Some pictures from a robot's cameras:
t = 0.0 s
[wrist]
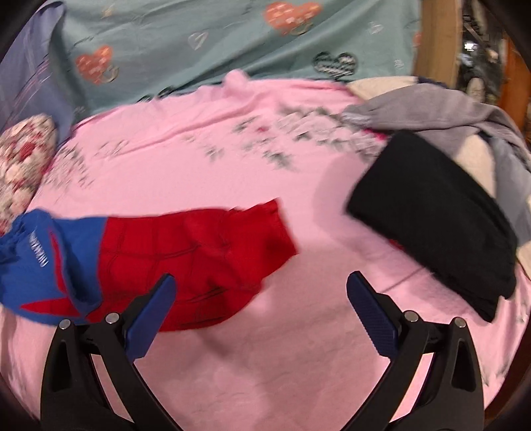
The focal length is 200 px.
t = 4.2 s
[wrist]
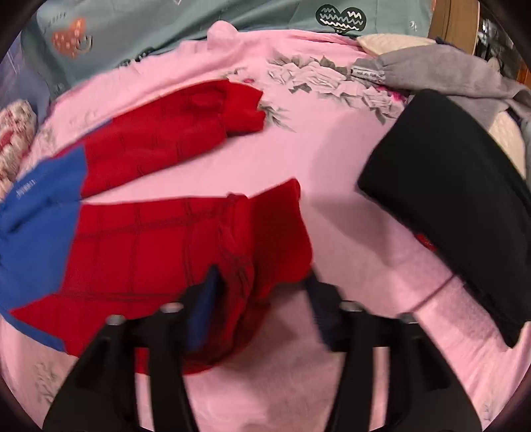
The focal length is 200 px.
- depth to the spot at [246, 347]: 103 mm.
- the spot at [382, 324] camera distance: 68 mm.
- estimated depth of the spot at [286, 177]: 168 mm.
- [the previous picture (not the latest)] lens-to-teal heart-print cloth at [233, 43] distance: 388 mm.
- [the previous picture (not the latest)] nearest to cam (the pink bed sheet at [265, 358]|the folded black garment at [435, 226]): The pink bed sheet.
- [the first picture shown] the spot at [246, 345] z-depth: 147 mm.
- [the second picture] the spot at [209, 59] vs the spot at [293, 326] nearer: The spot at [293, 326].
